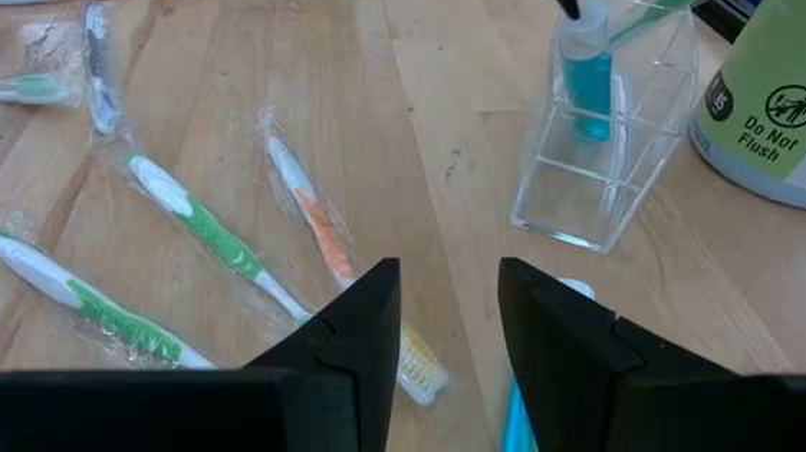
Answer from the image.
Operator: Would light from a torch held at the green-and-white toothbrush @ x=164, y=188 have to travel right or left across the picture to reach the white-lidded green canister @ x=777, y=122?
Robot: right
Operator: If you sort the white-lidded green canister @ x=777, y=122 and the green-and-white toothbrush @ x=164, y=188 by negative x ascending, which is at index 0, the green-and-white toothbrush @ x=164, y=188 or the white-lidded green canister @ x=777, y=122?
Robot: the white-lidded green canister
